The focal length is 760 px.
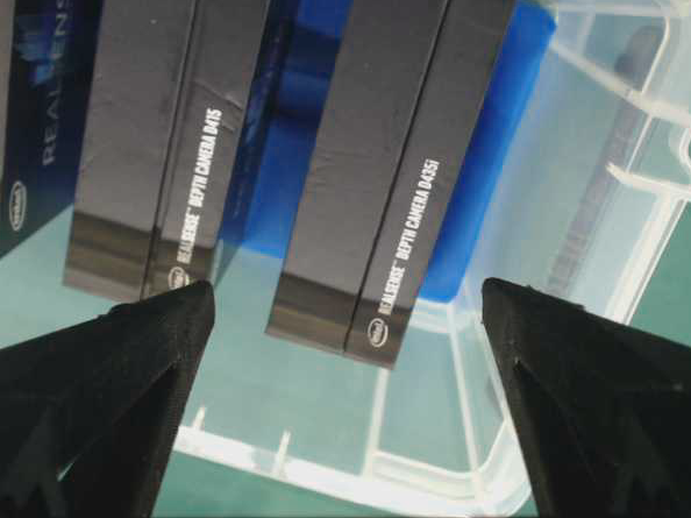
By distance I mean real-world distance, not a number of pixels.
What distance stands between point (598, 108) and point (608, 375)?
0.568 feet

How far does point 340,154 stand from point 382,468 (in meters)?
0.110

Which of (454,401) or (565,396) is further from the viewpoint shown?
(454,401)

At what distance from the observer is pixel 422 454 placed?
270mm

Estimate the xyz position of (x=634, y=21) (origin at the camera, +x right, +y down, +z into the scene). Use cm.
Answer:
(9.0, -7.4, 23.7)

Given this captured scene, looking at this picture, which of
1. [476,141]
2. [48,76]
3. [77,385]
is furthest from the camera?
[476,141]

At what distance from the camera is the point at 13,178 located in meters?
0.294

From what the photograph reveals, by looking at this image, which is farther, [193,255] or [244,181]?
[244,181]

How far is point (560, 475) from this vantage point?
12.1cm

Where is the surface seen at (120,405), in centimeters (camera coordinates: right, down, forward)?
(-3.5, 2.3, 11.6)

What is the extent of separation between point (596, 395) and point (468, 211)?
0.858 feet

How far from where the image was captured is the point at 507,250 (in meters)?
0.316

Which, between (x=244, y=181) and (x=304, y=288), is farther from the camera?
(x=244, y=181)

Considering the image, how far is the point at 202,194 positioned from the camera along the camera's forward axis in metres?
0.276

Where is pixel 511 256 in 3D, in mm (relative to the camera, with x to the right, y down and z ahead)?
(68, -1, 311)

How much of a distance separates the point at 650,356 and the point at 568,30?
0.233 m

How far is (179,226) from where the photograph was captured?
0.280 meters

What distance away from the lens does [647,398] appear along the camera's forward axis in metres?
0.090

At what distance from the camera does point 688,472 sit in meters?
0.080

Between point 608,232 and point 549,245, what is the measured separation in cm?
4.5

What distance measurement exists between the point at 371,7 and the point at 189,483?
1.027 ft

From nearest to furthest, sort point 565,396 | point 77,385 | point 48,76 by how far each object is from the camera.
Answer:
point 77,385 → point 565,396 → point 48,76

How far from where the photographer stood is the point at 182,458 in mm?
445
